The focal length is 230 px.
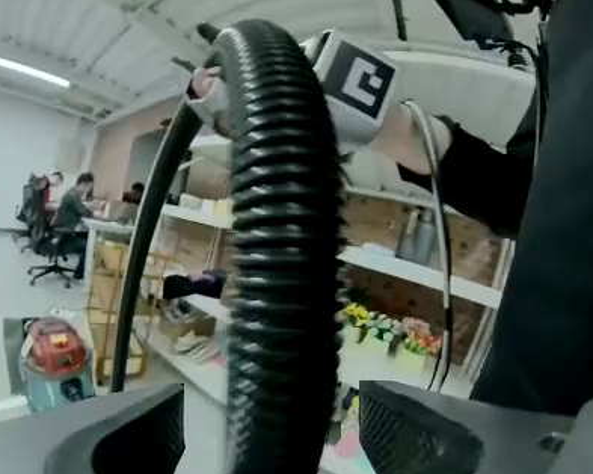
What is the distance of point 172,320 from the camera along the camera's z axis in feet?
4.126

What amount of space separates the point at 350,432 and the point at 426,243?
0.830 meters

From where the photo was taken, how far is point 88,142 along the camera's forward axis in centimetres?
393.1

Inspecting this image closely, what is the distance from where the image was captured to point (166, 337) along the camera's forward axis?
1.277 metres

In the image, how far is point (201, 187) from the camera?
2146 millimetres

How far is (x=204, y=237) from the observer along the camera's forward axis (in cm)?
204.0

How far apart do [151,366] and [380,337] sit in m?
1.405

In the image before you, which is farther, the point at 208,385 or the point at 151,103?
the point at 151,103

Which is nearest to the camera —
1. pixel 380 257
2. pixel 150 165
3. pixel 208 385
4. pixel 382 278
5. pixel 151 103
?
pixel 380 257

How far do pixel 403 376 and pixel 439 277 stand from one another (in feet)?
1.548

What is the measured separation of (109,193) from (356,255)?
4138 mm

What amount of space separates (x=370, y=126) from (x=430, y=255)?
840mm

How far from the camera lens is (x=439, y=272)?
69.2cm

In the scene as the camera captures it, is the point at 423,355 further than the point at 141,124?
No

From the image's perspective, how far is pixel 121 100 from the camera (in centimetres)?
317.0

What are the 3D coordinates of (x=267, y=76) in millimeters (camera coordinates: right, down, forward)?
(-9, -56, 73)

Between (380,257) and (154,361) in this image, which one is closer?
(380,257)

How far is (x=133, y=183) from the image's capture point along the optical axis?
1.994m

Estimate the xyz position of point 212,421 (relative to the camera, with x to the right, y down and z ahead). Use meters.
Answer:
(-0.436, 0.963, 0.908)

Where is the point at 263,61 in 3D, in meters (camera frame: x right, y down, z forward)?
(-0.011, -0.064, 0.074)

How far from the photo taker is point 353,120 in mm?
145

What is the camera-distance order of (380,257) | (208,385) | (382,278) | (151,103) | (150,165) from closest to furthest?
(380,257), (208,385), (382,278), (150,165), (151,103)

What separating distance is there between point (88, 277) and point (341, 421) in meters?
2.599
